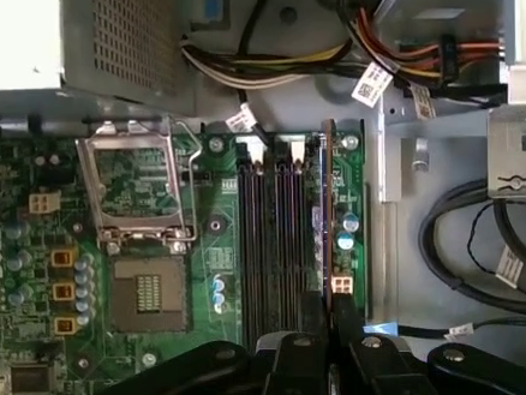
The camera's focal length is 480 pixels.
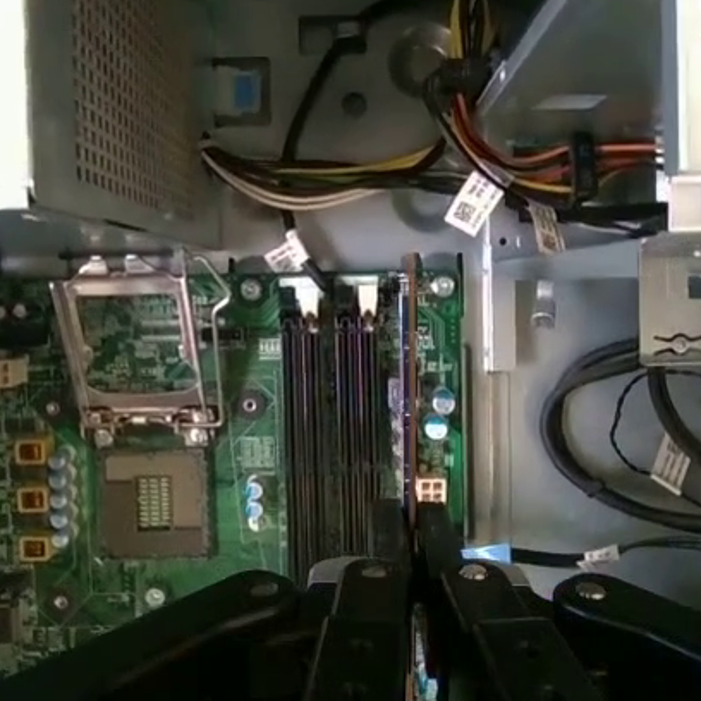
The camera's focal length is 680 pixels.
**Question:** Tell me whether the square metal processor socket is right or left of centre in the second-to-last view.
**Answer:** left

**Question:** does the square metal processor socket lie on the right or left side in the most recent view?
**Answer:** left

